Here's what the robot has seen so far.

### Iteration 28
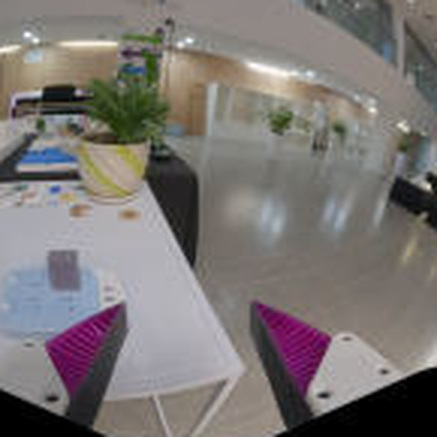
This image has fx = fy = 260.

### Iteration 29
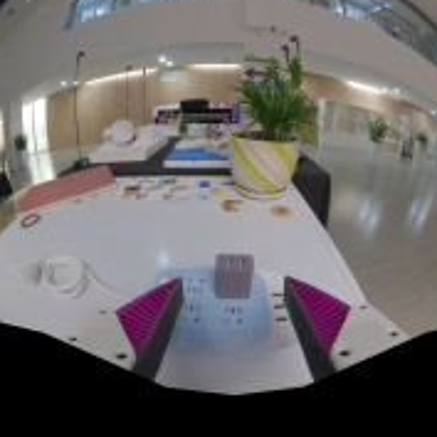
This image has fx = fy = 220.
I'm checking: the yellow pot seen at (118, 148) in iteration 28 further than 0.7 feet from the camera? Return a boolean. true
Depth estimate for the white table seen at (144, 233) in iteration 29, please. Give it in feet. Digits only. 1.3
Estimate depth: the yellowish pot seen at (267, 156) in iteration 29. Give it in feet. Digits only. 1.5
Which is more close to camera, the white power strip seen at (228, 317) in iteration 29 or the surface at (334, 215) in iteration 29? white power strip seen at (228, 317) in iteration 29
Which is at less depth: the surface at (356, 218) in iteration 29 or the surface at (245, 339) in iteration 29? surface at (245, 339) in iteration 29
